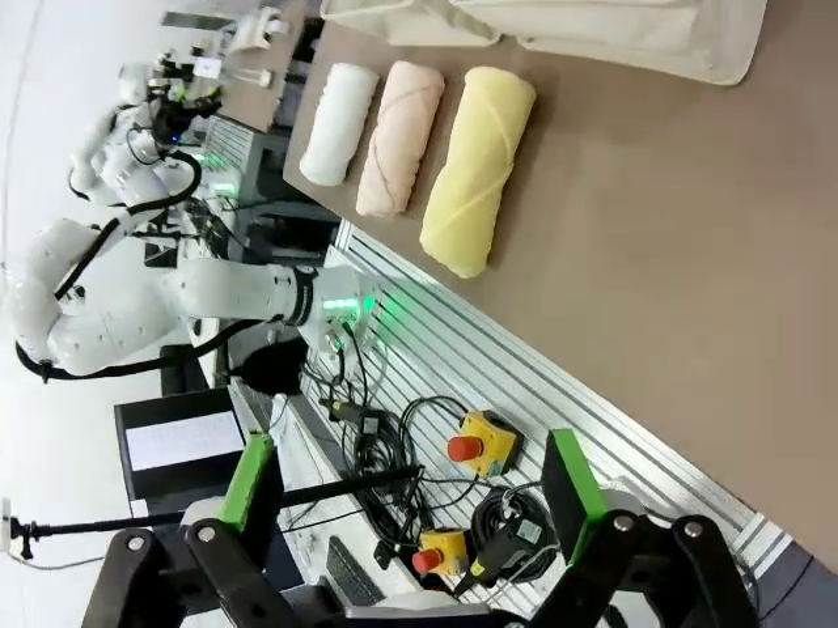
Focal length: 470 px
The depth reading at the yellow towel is 18 in.
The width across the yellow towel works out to 3 in.
